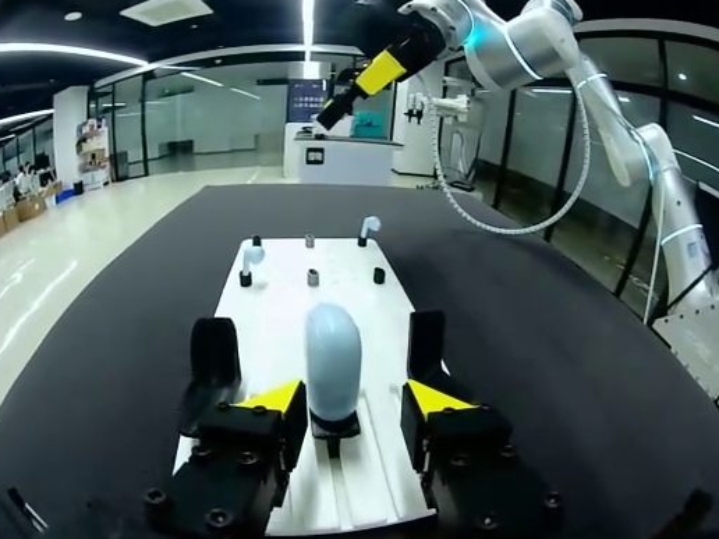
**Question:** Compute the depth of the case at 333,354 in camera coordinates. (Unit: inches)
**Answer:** Maybe 4.1 in.

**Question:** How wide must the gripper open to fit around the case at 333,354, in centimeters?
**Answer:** It measures about 2.0 cm.

